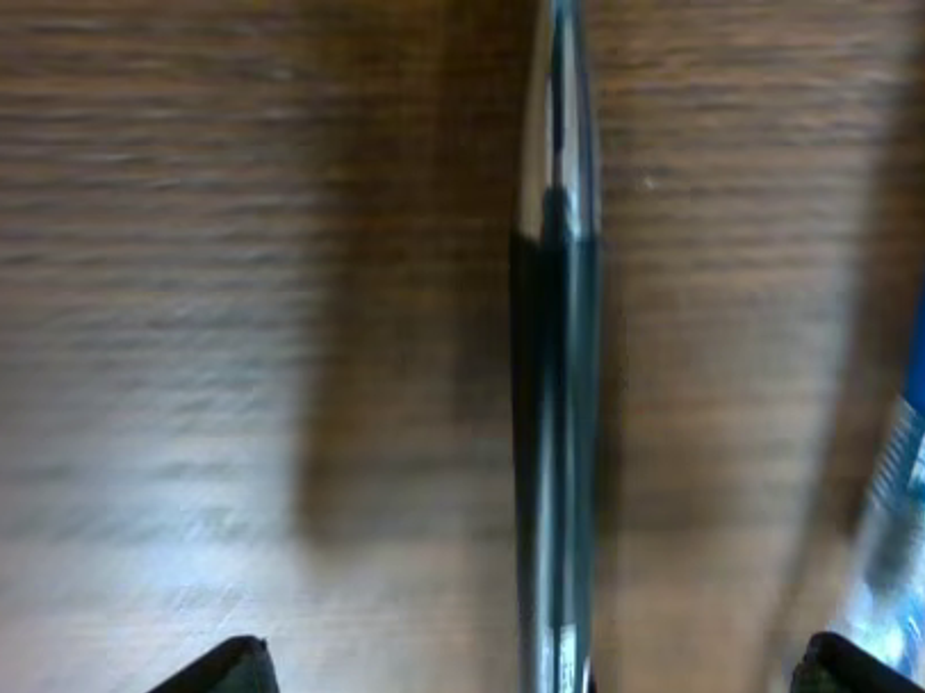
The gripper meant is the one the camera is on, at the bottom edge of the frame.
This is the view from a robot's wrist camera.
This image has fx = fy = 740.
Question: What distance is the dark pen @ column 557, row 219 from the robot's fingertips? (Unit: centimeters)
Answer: 5.8

